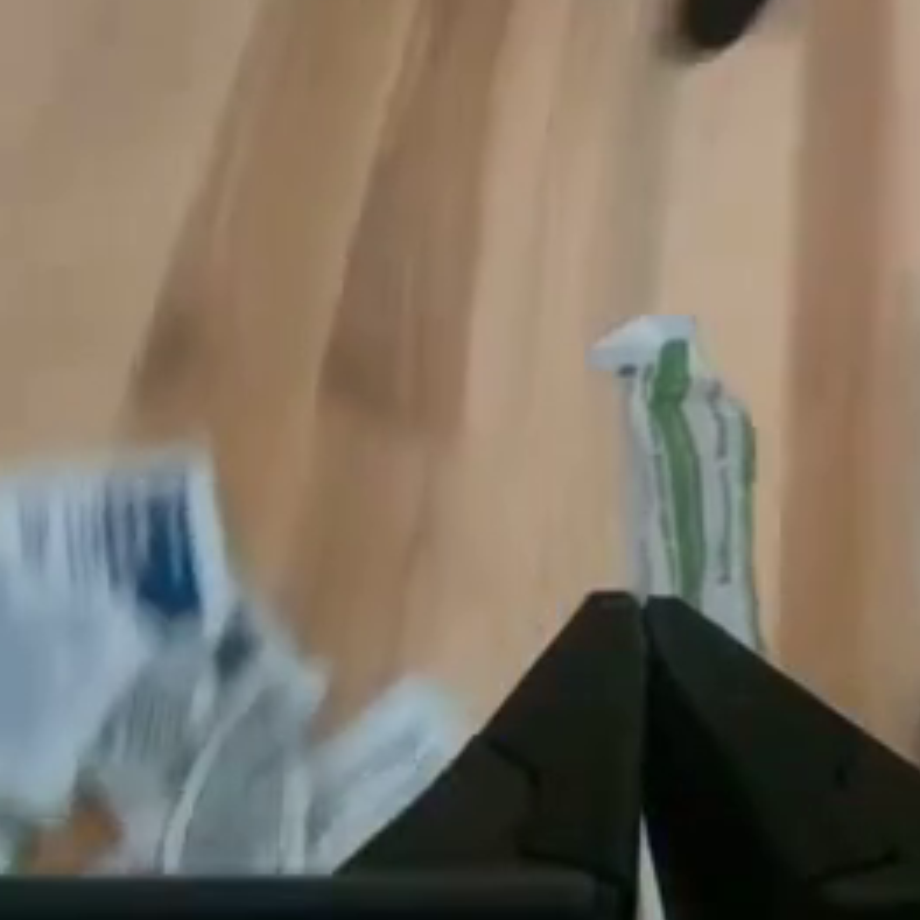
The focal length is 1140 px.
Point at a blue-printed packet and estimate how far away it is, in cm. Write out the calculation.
Location: (113, 526)
Edges: (23, 567), (221, 542)
Apparent size = sqrt((221 - 23)^2 + (567 - 542)^2) = 200 px
Real size: about 4.2 cm
Depth = focal length * real size / apparent size = 1140 * 4.2 / 200 = 23.9 cm
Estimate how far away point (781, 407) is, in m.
0.332
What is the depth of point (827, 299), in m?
0.354
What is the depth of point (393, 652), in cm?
26.7
